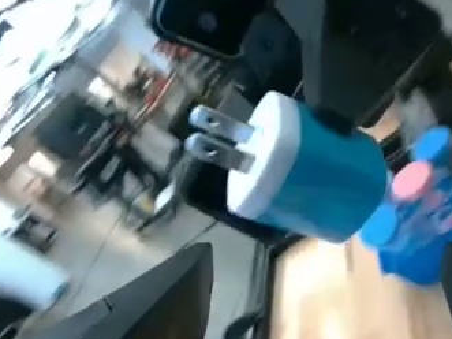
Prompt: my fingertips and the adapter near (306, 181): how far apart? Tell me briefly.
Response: I'd put it at 0.8 inches.

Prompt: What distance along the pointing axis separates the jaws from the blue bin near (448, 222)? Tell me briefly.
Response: Looks like 11.0 inches.

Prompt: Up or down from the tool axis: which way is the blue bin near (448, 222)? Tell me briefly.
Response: Move the gripper down.

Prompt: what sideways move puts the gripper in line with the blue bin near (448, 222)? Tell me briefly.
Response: 5.4 inches to the right or so.

